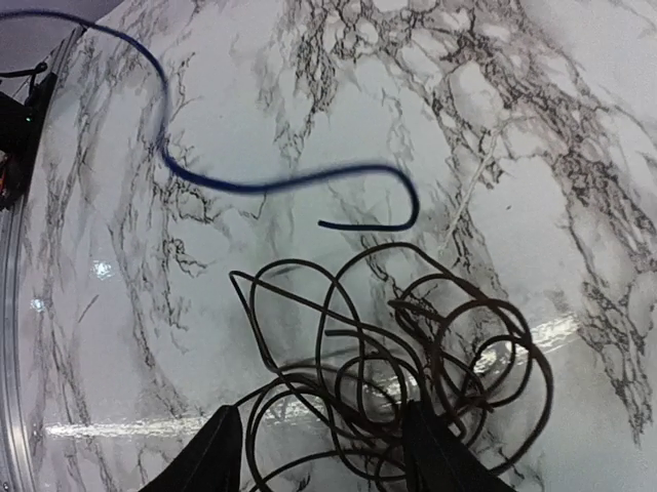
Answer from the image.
The surface at (74, 151) is how far from the camera in m? Use a full sentence.
=> The surface at (74, 151) appears at a camera distance of 0.253 m.
Let me check the distance from the surface at (383, 380) to the surface at (428, 309). Measure in m. Use a full sentence.
=> The direct distance between the surface at (383, 380) and the surface at (428, 309) works out to 0.032 m.
Along the viewing direction, how far away is the surface at (557, 161) in m? Use a full sentence.
=> Along the camera's viewing axis, the surface at (557, 161) is 0.123 m out.
